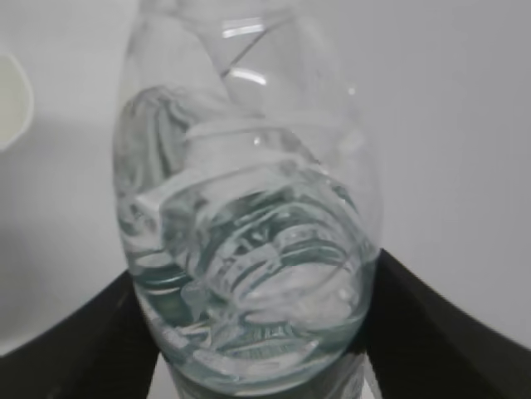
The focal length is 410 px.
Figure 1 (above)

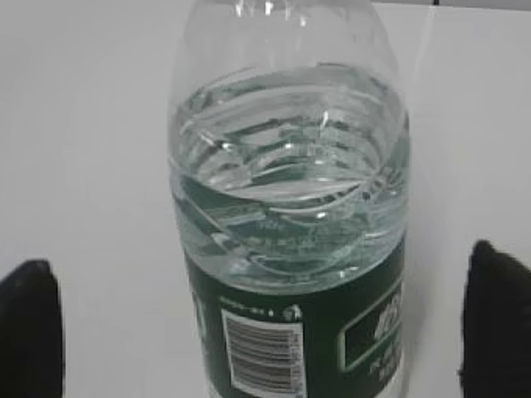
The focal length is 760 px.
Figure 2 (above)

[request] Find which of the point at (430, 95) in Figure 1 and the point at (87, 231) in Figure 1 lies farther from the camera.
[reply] the point at (430, 95) in Figure 1
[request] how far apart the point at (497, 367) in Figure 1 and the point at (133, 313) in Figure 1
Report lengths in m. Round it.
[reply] 0.07m
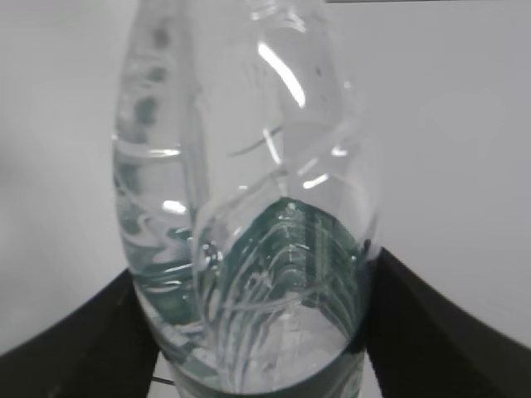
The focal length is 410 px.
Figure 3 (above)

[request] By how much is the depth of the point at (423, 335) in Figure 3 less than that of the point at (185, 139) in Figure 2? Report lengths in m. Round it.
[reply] 0.10m
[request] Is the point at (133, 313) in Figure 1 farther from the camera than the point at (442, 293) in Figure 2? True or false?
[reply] false
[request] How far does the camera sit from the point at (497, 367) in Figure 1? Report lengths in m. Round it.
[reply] 0.06m
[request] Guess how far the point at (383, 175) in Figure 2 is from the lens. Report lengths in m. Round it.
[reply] 0.18m
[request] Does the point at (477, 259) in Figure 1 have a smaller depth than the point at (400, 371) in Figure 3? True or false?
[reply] false
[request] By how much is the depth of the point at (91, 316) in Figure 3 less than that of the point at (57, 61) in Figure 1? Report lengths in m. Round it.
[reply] 0.26m
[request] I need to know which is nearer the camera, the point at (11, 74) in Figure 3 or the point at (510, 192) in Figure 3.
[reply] the point at (11, 74) in Figure 3
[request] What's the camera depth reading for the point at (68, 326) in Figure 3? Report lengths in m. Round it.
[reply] 0.08m
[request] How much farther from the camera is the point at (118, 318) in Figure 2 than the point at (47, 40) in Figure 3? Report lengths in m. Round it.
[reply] 0.04m
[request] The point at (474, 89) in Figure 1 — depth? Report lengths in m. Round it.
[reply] 0.32m
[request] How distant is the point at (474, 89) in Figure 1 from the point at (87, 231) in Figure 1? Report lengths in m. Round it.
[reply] 0.31m
